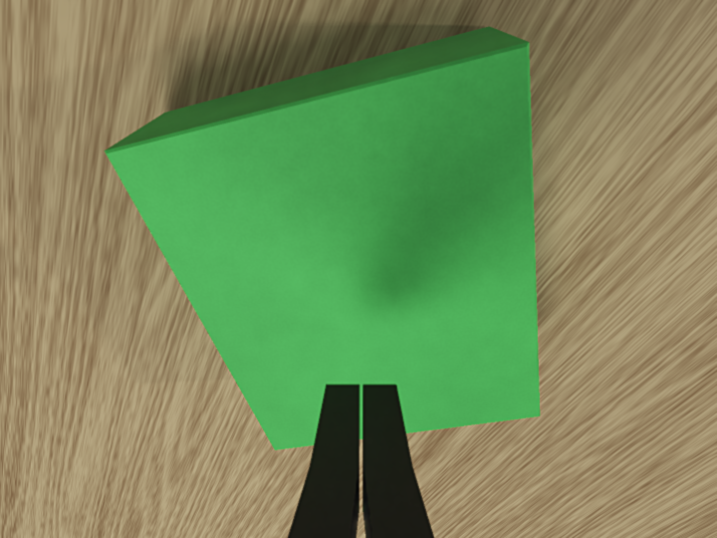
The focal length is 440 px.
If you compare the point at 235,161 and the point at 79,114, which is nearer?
the point at 235,161

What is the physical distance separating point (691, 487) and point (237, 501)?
30.6 cm

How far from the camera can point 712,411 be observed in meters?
0.246

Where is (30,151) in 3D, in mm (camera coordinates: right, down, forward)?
(-130, -46, 174)

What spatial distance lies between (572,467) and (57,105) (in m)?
0.332

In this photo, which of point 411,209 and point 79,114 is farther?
point 79,114

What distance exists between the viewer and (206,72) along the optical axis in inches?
6.12

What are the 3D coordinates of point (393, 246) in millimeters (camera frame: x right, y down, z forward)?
(11, -7, 140)

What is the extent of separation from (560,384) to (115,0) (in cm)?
25.9

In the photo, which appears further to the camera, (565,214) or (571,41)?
(565,214)

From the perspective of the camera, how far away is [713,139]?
0.164 meters

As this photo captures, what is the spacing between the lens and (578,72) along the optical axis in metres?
0.152

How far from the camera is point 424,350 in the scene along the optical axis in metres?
0.164

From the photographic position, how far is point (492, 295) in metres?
0.149

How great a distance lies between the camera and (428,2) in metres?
0.142

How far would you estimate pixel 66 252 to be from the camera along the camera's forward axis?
199 millimetres

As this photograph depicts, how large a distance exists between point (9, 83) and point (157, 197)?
0.279 feet
